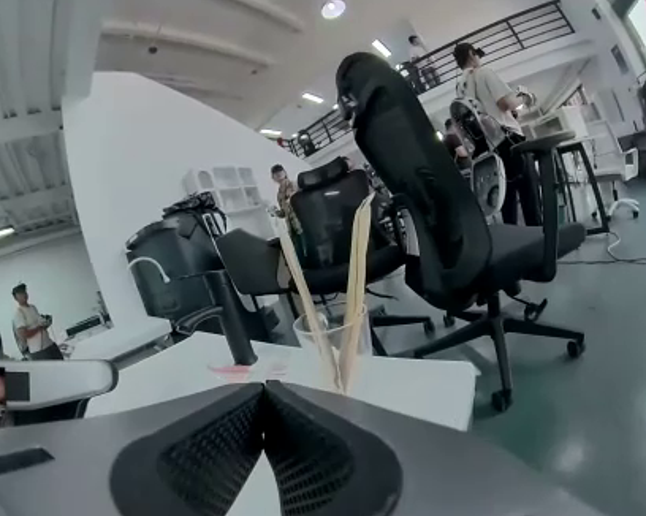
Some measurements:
Report the point-to-point distance between the spot at x=407, y=342 and the spot at x=157, y=57.
A: 10.5 feet
B: 20.8 feet
Answer: B
Is the spot at x=407, y=342 located more distant from the camera compared to the spot at x=265, y=87?
A: No
B: Yes
Answer: A
I'm trying to tell which is farther from the camera, the spot at x=157, y=57 or the spot at x=426, y=147.
A: the spot at x=426, y=147
B: the spot at x=157, y=57
Answer: B
Which is nearer to the camera, would you say: the spot at x=149, y=198 or the spot at x=415, y=254?
A: the spot at x=415, y=254
B: the spot at x=149, y=198
Answer: A
How far into the scene is the spot at x=420, y=168, counting from the camera?
A: 5.0 feet
B: 3.4 feet
C: 2.3 feet
Answer: C
